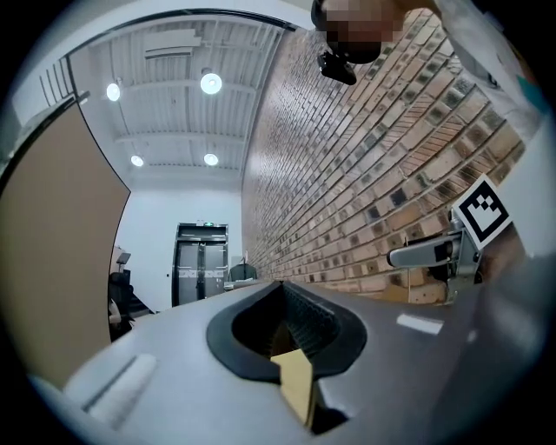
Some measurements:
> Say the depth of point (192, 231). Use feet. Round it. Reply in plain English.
Seen from the camera, point (192, 231) lies at a depth of 13 ft.
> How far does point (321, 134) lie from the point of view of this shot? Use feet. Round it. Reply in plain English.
Point (321, 134) has a depth from the camera of 2 ft.
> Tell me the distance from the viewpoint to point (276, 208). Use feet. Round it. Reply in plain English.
From where the picture was taken, point (276, 208) is about 4 ft away.
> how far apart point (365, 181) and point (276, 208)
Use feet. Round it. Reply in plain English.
The 3D distance between point (365, 181) and point (276, 208) comes to 3 ft.
